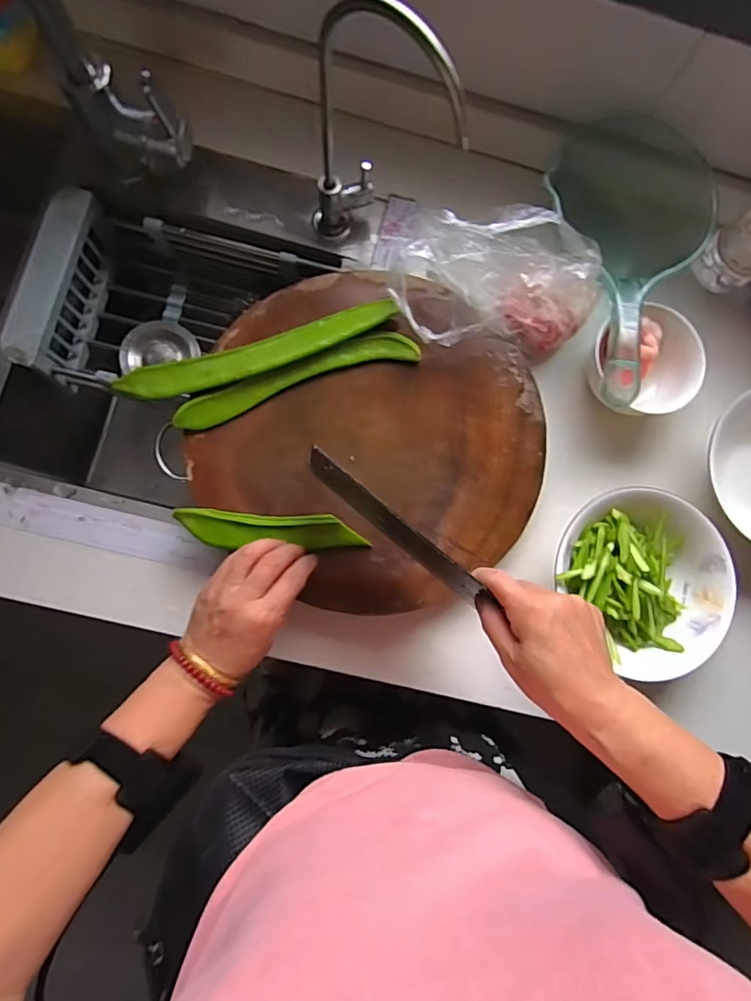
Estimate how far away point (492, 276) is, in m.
0.426
